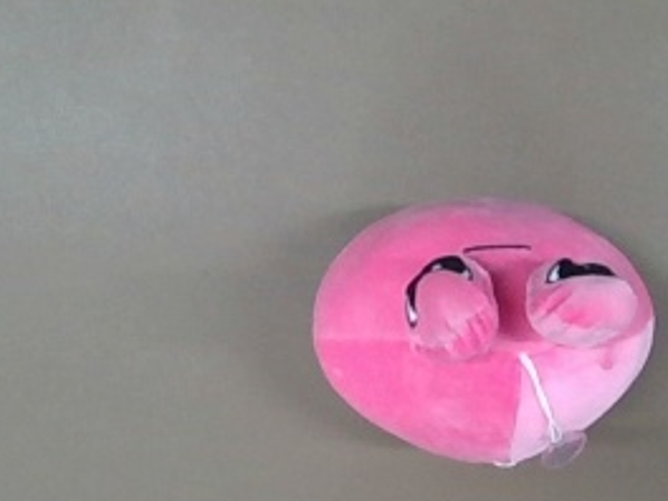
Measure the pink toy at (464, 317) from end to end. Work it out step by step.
Real span ≈ 17.1 cm
Opposite edges: (341, 256), (621, 396)
Apparent span = sqrt((621 - 341)^2 + (396 - 256)^2) = 313 px
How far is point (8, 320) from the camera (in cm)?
62.7
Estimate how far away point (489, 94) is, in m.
0.62
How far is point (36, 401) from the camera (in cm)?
63.2
